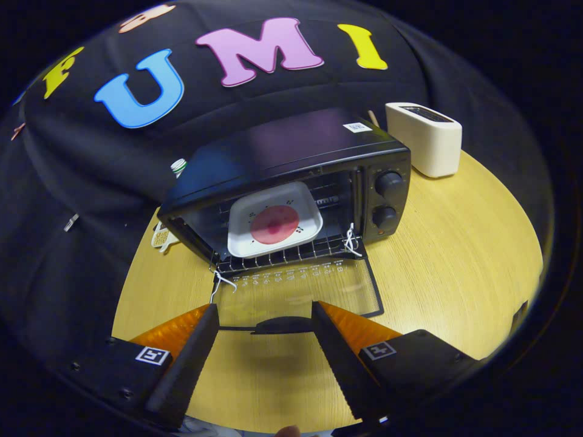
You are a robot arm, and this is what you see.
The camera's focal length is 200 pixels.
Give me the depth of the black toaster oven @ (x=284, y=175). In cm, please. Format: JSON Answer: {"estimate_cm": 19.9}
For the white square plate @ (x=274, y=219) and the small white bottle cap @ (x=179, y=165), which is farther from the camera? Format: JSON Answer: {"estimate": "small white bottle cap"}
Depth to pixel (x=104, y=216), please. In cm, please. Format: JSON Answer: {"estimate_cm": 56.6}
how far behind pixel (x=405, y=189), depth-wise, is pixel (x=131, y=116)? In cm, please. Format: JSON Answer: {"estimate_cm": 22.6}
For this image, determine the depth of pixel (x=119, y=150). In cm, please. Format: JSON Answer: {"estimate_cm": 51.6}
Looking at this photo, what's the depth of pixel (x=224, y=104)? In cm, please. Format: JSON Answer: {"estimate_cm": 54.1}
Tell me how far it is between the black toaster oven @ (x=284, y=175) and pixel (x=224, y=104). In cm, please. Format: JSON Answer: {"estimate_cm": 56.4}
